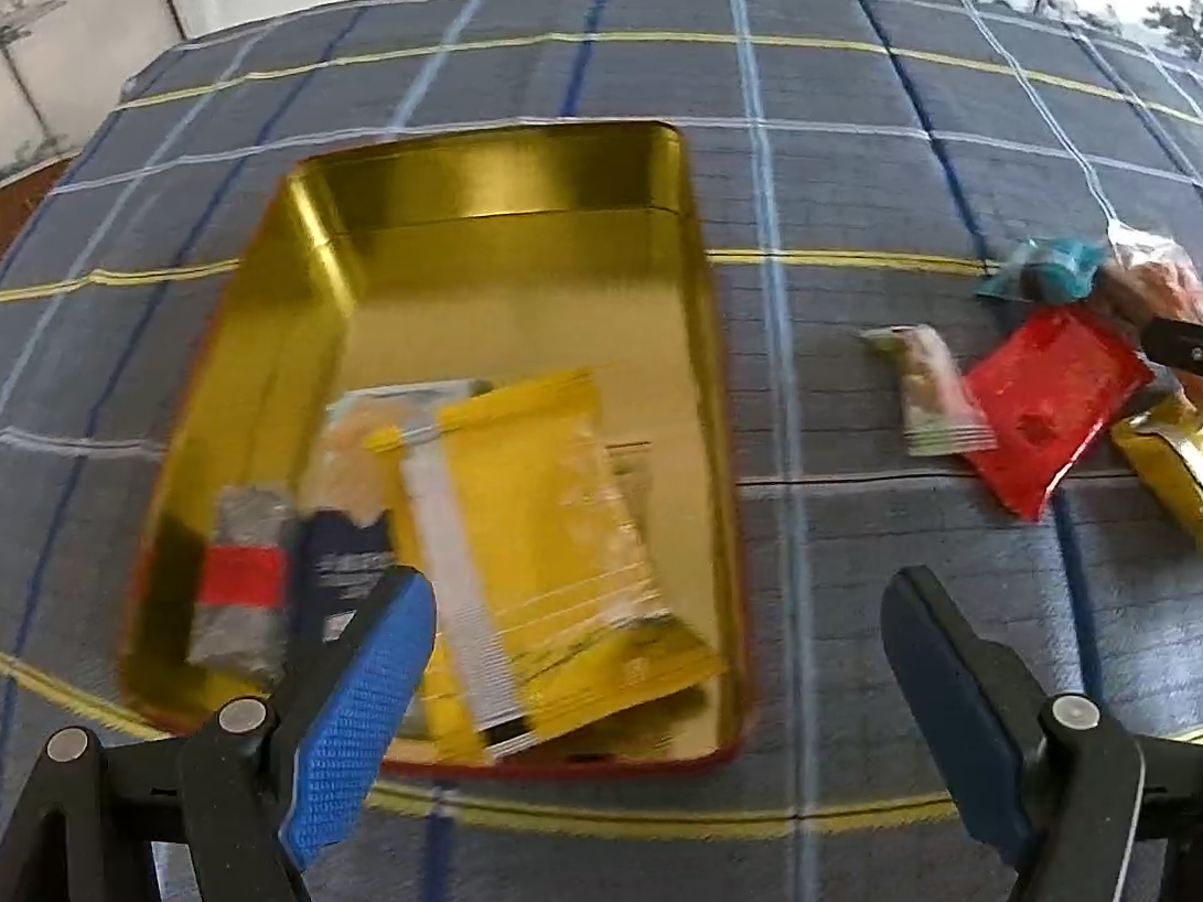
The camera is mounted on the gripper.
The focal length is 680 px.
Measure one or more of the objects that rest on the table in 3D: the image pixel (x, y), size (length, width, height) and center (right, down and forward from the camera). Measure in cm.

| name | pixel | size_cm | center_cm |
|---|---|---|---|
| clear plastic snack packet | [941, 417] | [6.7, 3.0, 2.4] | [10.8, -2.1, 22.1] |

